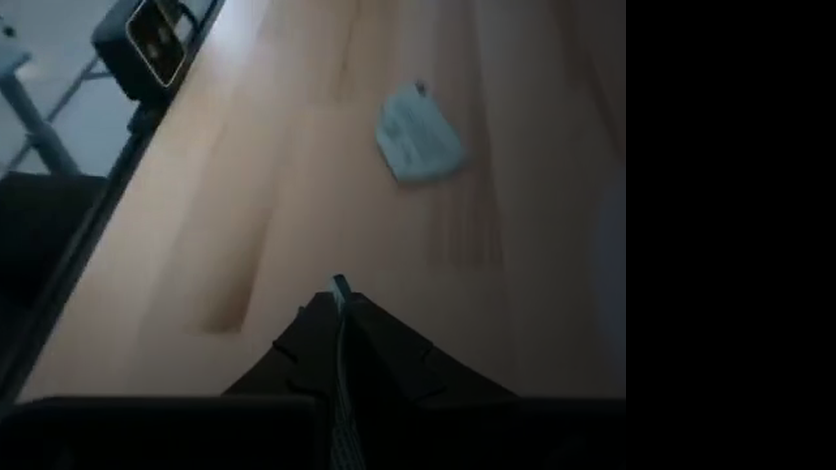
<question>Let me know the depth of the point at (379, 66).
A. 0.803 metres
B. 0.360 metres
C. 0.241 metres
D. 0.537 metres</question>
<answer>C</answer>
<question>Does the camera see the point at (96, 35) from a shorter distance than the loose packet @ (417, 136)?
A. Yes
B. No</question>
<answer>B</answer>
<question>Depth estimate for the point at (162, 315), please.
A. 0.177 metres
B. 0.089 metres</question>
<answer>A</answer>
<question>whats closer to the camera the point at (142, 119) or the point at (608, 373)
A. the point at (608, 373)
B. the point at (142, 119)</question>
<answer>A</answer>
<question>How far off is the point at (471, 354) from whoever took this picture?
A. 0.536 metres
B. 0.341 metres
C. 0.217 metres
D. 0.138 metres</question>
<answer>D</answer>
